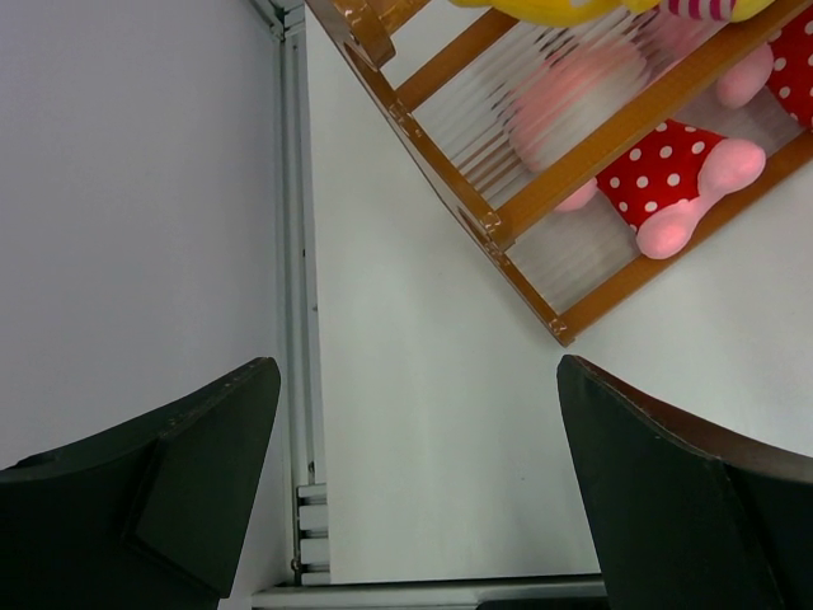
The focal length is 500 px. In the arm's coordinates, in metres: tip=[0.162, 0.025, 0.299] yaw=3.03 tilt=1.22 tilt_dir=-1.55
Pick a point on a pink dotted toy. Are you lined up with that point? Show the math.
Pink dotted toy: at (662, 170)
Spot straight below the gripper: (547, 434)
Gap right in the image ≈ 0.106 m
Gap up in the image ≈ 0.169 m
Image right, in the arm's axes = (cos(yaw), sin(yaw)) = (cos(3.03), sin(3.03)) = (-0.994, 0.111)
Image up, in the arm's axes = (-sin(yaw), cos(yaw)) = (-0.111, -0.994)
Move = gap right · image right + gap up · image up = 0.106 · (-0.994, 0.111) + 0.169 · (-0.111, -0.994) = (-0.124, -0.156) m
Target = tip + move = (0.162, 0.025) + (-0.124, -0.156) = (0.038, -0.131) m
Length of the move = √((-0.124)² + (-0.156)²) = 0.199 m
Lined up (within 0.02 m)? 0.199 ≥ 0.02, so no
